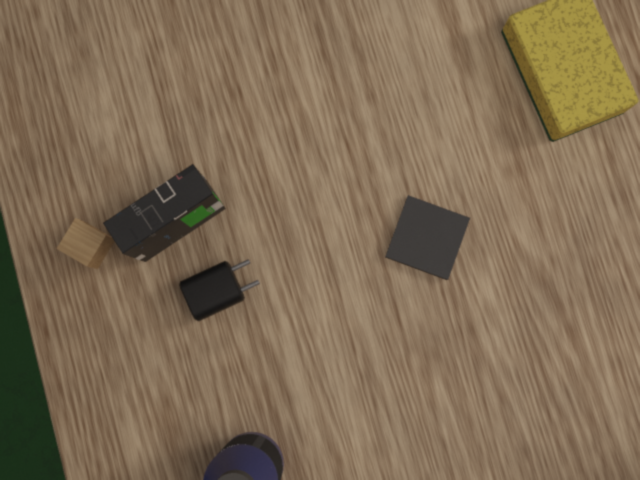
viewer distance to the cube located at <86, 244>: 0.643 m
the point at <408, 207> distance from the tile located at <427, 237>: 0.030 m
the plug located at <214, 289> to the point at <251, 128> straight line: 0.146 m
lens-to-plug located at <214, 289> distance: 0.642 m
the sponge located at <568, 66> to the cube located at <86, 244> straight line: 0.423 m
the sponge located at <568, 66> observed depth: 0.649 m
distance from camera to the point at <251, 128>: 0.682 m
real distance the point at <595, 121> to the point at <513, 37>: 0.098 m
